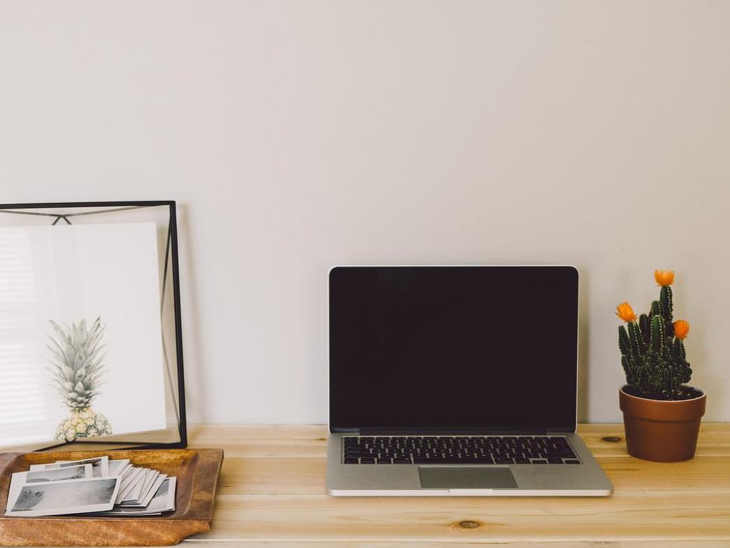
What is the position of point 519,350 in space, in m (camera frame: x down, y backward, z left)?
(0.13, -1.13, -0.25)

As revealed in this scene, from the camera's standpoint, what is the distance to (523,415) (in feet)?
3.72

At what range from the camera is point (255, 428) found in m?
1.21

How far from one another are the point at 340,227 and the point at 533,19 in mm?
472

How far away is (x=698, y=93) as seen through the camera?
1152 millimetres

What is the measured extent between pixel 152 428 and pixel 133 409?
0.05 meters

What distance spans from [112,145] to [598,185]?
0.84 meters

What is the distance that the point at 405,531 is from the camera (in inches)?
34.0

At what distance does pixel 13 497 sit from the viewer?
91 cm

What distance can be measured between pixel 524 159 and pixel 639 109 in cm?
21

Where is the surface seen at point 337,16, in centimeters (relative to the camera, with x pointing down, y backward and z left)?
(-43, -112, 5)

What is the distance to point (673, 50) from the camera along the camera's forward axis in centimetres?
114

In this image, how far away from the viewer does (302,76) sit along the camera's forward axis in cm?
113

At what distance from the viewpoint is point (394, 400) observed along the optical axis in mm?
1129

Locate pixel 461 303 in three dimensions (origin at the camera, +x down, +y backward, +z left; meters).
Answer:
(0.05, -1.12, -0.16)

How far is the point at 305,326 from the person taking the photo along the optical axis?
1201mm

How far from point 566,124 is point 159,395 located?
2.73 feet

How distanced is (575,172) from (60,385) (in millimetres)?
941
